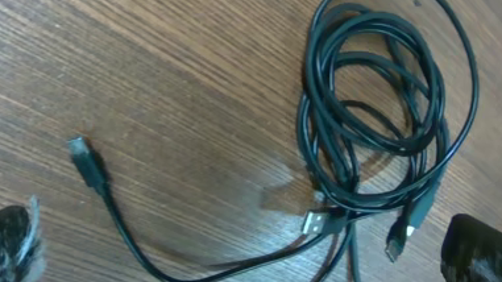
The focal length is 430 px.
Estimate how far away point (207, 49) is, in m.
0.206
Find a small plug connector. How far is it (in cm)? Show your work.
Position in the image: (86, 156)
Endpoints: (75, 139), (102, 185)
Size in pixels = sqrt((102 - 75)^2 + (185 - 139)^2) = 53 px
True size: about 2.3 cm
Depth = focal length * true size / size in pixels = 430 * 2.3 / 53 = 18.7 cm
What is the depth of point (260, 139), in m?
0.222
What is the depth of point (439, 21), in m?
0.279
